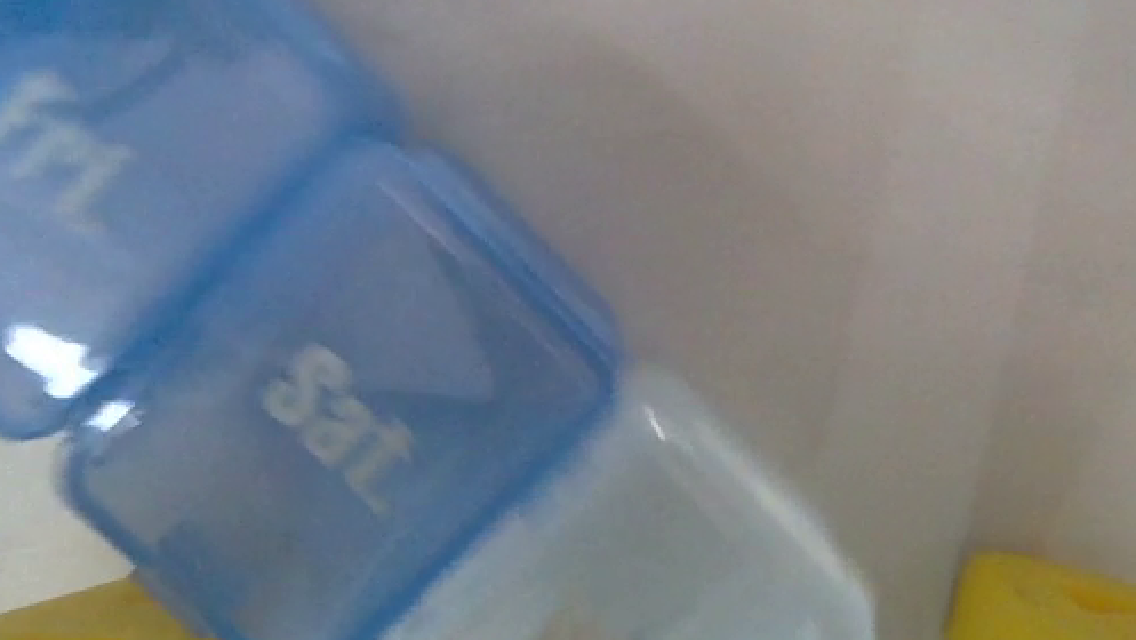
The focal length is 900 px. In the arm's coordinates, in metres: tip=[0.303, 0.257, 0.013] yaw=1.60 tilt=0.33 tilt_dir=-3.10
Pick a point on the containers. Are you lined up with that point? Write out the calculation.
Containers: at (241, 341)
Where the gripper would land: (636, 593)
Offset right in the image ≈ -0.029 m
Offset up in the image ≈ 0.032 m
Image right, in the arm's axes = (cos(yaw), sin(yaw)) = (cos(1.60), sin(1.60)) = (-0.029, 1.000)
Image up, in the arm's axes = (-sin(yaw), cos(yaw)) = (-1.000, -0.029)
Move = offset right × image right + offset up × image up = -0.029 × (-0.029, 1.000) + 0.032 × (-1.000, -0.029) = (-0.031, -0.030) m
Goal = tip + move = (0.303, 0.257) + (-0.031, -0.030) = (0.272, 0.227) m
Length of the move = √((-0.031)² + (-0.030)²) = 0.043 m
Lined up (within 0.02 m)? 0.043 ≥ 0.02, so no
